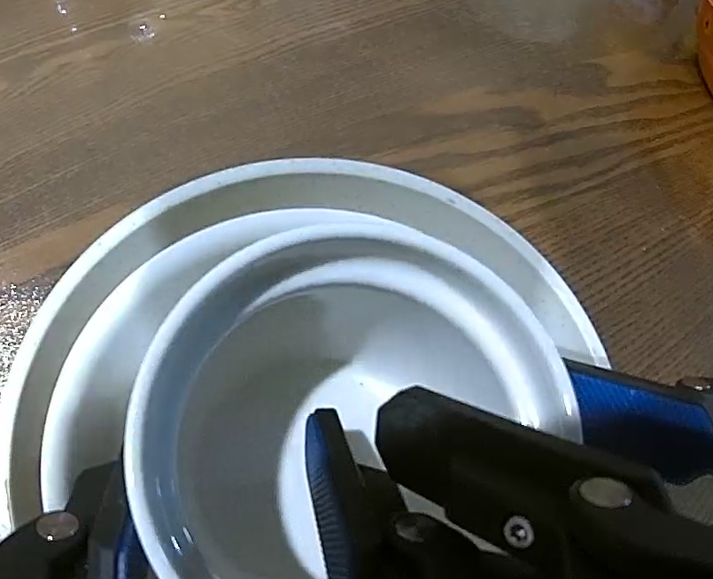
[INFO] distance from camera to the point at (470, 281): 10.8 cm
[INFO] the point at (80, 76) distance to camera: 20.3 cm
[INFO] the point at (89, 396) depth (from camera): 9.6 cm
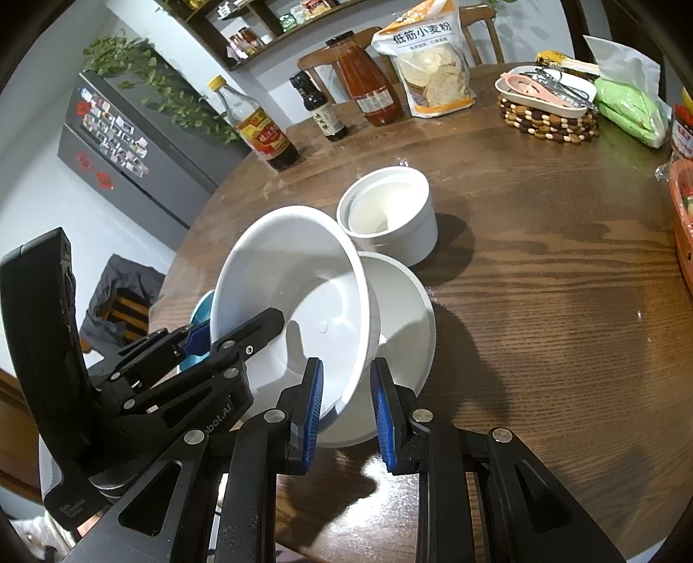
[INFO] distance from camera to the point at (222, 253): 44.7 cm
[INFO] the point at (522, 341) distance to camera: 16.3 cm
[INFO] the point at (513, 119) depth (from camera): 24.7 cm
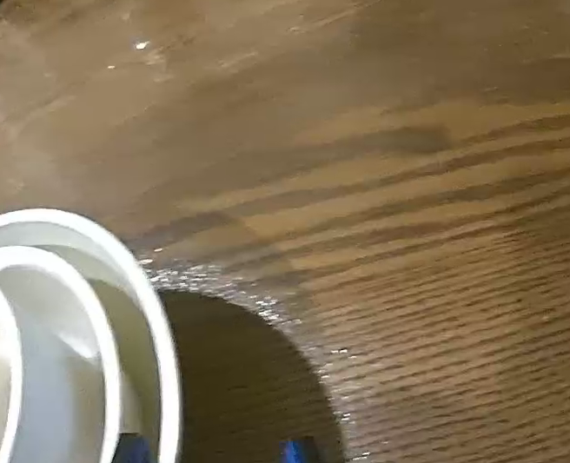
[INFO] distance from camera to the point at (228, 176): 21.3 cm
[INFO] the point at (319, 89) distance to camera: 22.4 cm
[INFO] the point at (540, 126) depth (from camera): 18.6 cm
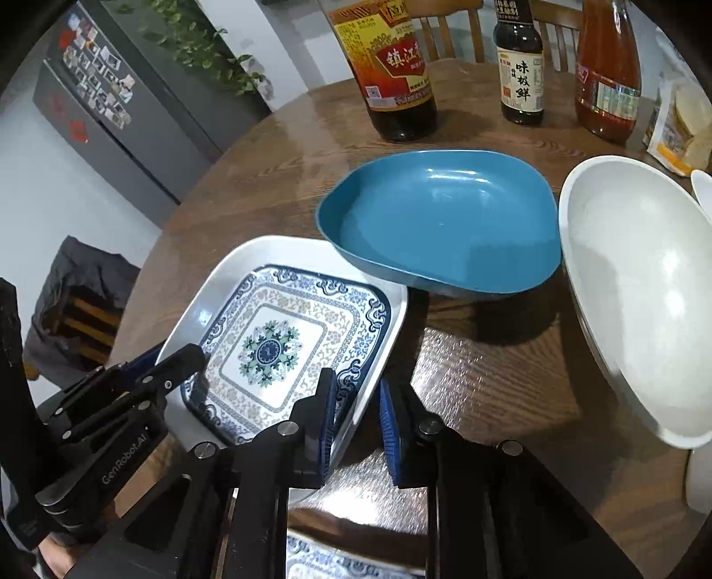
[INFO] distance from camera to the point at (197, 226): 28.3 cm
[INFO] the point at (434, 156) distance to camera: 16.0 cm
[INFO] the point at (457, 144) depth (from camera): 19.3 cm
